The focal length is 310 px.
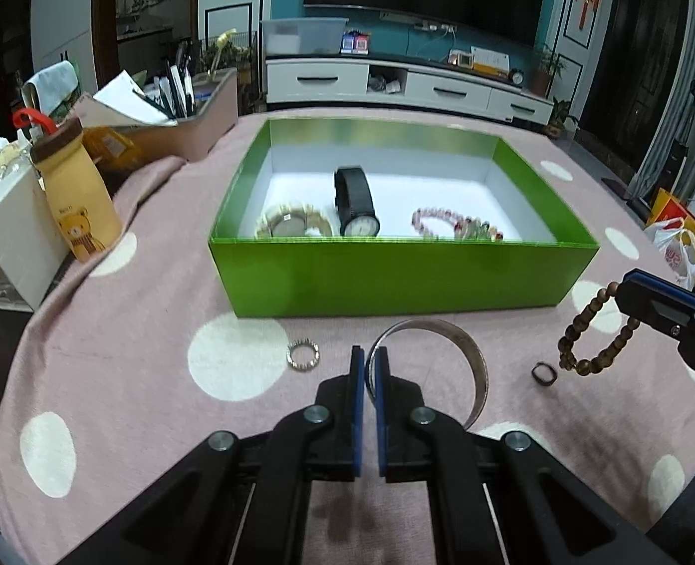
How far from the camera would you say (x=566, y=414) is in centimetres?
16.6

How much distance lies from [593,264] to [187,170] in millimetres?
531

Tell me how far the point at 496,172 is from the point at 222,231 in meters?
0.318

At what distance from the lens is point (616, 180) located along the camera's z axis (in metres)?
1.634

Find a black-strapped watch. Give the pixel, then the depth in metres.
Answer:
(357,205), 0.239 metres

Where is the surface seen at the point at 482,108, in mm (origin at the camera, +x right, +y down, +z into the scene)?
(901, -1186, 1688)

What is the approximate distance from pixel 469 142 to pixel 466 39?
2072 mm

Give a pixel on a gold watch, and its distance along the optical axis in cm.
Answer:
(293, 222), 24.1 cm

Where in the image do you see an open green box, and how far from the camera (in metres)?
(397,275), 0.186 metres

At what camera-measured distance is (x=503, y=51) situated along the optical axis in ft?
5.137

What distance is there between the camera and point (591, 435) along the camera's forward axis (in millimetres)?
151

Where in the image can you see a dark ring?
(545, 373)

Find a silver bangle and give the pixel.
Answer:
(467, 355)

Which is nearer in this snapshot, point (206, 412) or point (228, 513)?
point (228, 513)

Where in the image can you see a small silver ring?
(303, 356)

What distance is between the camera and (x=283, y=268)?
0.577 ft

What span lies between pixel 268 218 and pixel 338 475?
0.198 metres

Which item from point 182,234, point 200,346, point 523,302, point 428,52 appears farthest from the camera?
point 428,52

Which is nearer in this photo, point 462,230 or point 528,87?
point 462,230

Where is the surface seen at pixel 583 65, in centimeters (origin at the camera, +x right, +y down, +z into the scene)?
(200.6, -188.3, 152.4)

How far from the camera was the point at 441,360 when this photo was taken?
19.9cm

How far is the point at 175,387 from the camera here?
0.564ft

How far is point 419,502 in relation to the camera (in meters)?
0.136
